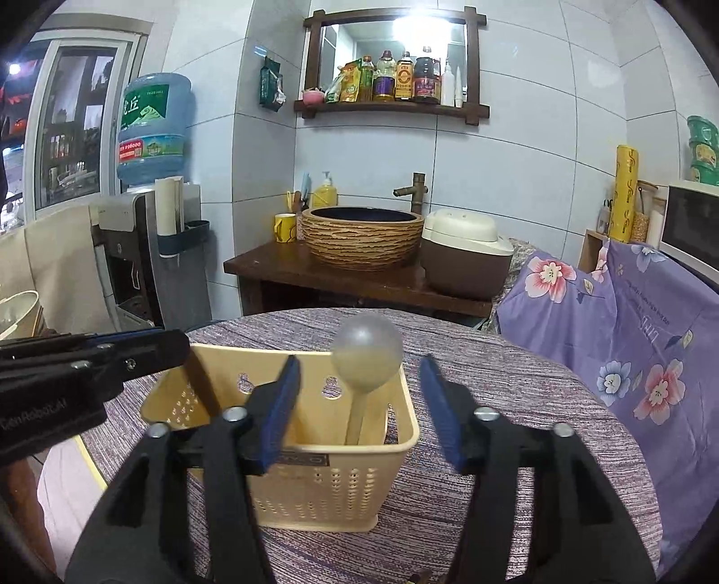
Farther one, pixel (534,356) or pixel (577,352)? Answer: Pixel (577,352)
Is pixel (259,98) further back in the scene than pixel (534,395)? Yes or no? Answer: Yes
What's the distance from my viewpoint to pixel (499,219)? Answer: About 0.953 m
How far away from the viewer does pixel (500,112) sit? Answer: About 0.792 m
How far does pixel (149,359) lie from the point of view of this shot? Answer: About 0.090 m
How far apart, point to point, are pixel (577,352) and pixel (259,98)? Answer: About 1.220 m
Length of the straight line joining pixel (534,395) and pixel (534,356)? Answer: About 0.097 m
